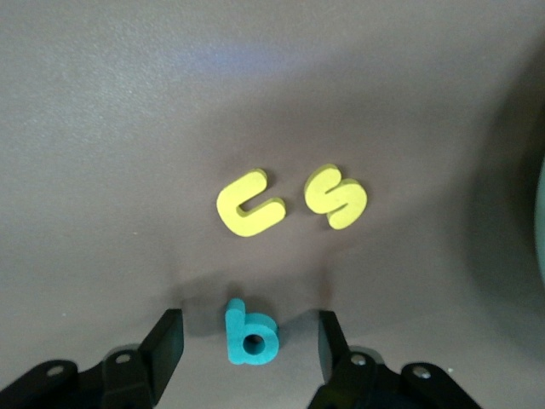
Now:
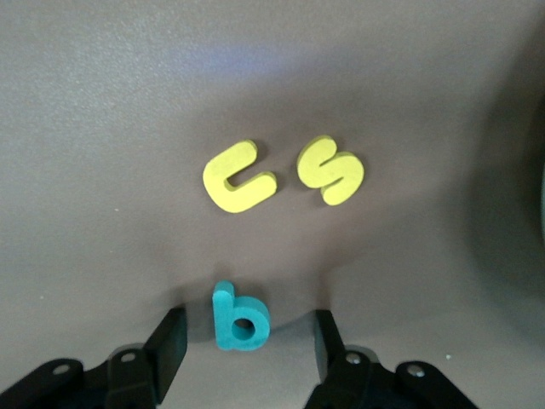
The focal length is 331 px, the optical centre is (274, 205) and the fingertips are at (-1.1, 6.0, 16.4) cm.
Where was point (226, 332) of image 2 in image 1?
[238, 347]
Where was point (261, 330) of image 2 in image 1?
[270, 345]
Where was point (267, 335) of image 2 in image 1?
[277, 350]
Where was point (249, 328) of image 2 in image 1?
[259, 344]
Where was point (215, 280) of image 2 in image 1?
[227, 296]
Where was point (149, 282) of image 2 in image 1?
[158, 291]
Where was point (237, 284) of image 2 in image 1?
[247, 299]
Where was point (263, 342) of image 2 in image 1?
[273, 356]
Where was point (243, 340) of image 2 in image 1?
[253, 355]
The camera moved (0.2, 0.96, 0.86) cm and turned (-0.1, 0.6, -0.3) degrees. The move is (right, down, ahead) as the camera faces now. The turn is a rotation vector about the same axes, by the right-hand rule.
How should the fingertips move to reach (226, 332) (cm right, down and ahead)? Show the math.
In image 1: (238, 347)
Lens distortion: small
Corrected for the turn = (238, 347) rotated by (0.1, -0.6, 0.3) degrees = (234, 346)
Parallax in y = 346 − 332 = 14 px
Pixels from centre = 346 − 205 = 141 px
Depth = (focal length × move down − pixels from centre × move ahead) ÷ parallax = (331 × 0.96 − 141 × 0.86) ÷ 14 = (317.76 − 121.26) ÷ 14 = 196.5 ÷ 14 = 14.0 cm
Right of the camera = (x − centre x) × depth ÷ focal length = (226 − 274) × 14.0 ÷ 331 = -2.0 cm
Down from the camera = (y − centre y) × depth ÷ focal length = (332 − 205) × 14.0 ÷ 331 = 5.4 cm
Offset = (right, down, depth) − fingertips = (-2.0, 5.4, 14.0) − (-1.1, 6.0, 16.4) = (-0.9, -0.6, -2.4) cm
If I closed now, would that point be between the fingertips? yes
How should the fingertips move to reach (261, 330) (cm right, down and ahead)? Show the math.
In image 1: (270, 345)
Lens distortion: small
Corrected for the turn = (270, 345) rotated by (0.1, -0.6, 0.3) degrees = (266, 344)
Parallax in y = 344 − 330 = 14 px
Pixels from centre = 344 − 205 = 139 px
Depth = (focal length × move down − pixels from centre × move ahead) ÷ parallax = (331 × 0.96 − 139 × 0.86) ÷ 14 = (317.76 − 119.54) ÷ 14 = 198.22 ÷ 14 = 14.2 cm
Right of the camera = (x − centre x) × depth ÷ focal length = (261 − 274) × 14.2 ÷ 331 = -0.6 cm
Down from the camera = (y − centre y) × depth ÷ focal length = (330 − 205) × 14.2 ÷ 331 = 5.4 cm
Offset = (right, down, depth) − fingertips = (-0.6, 5.4, 14.2) − (-1.1, 6.0, 16.4) = (0.5, -0.6, -2.2) cm
If I closed now, would that point be between the fingertips? yes
